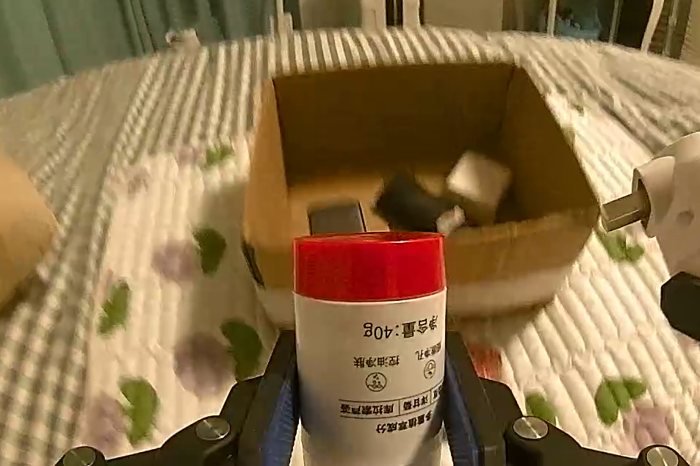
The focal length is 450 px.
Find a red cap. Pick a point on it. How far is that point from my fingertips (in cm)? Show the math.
Where the fingertips would meet: at (367, 346), depth ≈ 13.1 cm
Red cap: at (347, 268), depth ≈ 8.6 cm
Ahead = object depth - fingertip depth = 8.6 - 13.1 = -4.5 cm
Right of the fingertips ≈ -0.4 cm
Down from the fingertips ≈ -2.7 cm
Total distance = √(ahead² + right² + down²) = √((-4.5)² + (-0.4)² + (-2.7)²) = 5.3 cm
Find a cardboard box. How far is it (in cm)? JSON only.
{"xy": [330, 132], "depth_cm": 40.1}
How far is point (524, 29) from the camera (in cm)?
216.6
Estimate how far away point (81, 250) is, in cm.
31.3
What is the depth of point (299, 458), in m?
0.250
